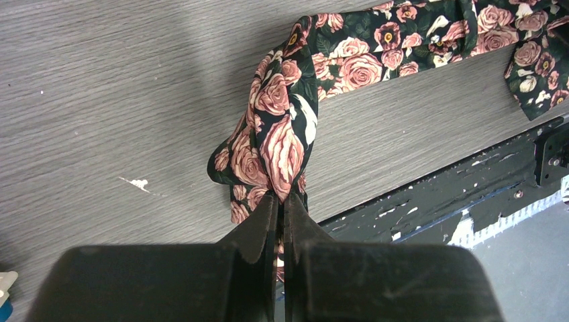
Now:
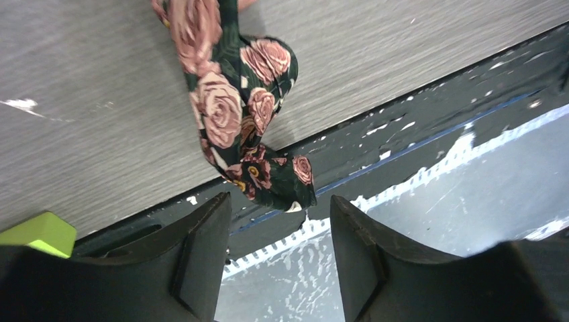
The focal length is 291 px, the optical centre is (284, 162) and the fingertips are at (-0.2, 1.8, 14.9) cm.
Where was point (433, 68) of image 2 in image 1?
[425, 164]
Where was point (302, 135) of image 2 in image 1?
[326, 215]
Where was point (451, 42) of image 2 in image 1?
[435, 146]
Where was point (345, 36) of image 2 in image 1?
[356, 141]
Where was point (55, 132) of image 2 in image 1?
[152, 204]
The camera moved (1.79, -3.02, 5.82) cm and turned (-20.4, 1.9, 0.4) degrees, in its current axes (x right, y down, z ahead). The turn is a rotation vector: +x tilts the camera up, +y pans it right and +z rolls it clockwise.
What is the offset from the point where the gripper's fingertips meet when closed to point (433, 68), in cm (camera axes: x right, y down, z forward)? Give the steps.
In image 1: (425, 164)
Lens distortion: small
With the camera's turn undone = (425, 164) rotated by (20.4, -1.9, -0.4) degrees = (421, 56)
Parallax in x = 421 - 433 = -12 px
Pixels from centre = 421 - 284 = 137 px
Depth = (focal length * move right - pixels from centre * move ahead) / parallax = (291 * 1.79 - 137 * 5.82) / (-12) = (520.89 - 797.34) / (-12) = -276.45 / (-12) = 23.0 cm
Right of the camera = (x - centre x) * depth / focal length = (433 - 284) * 23.0 / 291 = 11.8 cm
Down from the camera = (y - centre y) * depth / focal length = (68 - 162) * 23.0 / 291 = -7.4 cm
From the fingertips = (right, down, depth) - fingertips = (11.8, -7.4, 23.0) - (-0.2, 1.8, 14.9) = (12.0, -9.2, 8.1) cm
Between the fingers? no
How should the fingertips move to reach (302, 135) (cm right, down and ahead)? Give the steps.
In image 1: (326, 215)
Lens distortion: small
With the camera's turn undone = (326, 215) rotated by (20.4, -1.9, -0.4) degrees = (316, 110)
Parallax in y = 110 - 135 = -25 px
Pixels from centre = 110 - 162 = -52 px
Depth = (focal length * move down - pixels from centre * move ahead) / parallax = (291 * (-3.02) - (-52) * 5.82) / (-25) = (-878.82 - (-302.64)) / (-25) = -576.18 / (-25) = 23.0 cm
Right of the camera = (x - centre x) * depth / focal length = (302 - 284) * 23.0 / 291 = 1.4 cm
Down from the camera = (y - centre y) * depth / focal length = (135 - 162) * 23.0 / 291 = -2.1 cm
From the fingertips = (right, down, depth) - fingertips = (1.4, -2.1, 23.0) - (-0.2, 1.8, 14.9) = (1.6, -3.9, 8.1) cm
Between the fingers? no
